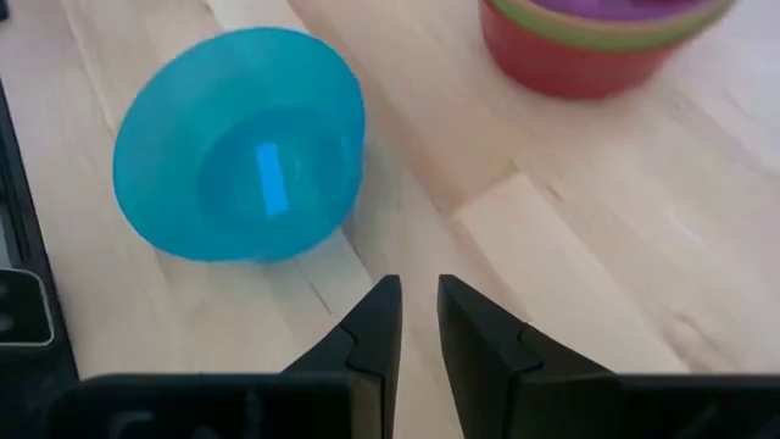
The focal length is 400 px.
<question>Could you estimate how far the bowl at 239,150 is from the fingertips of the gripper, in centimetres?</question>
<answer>about 16.3 centimetres</answer>
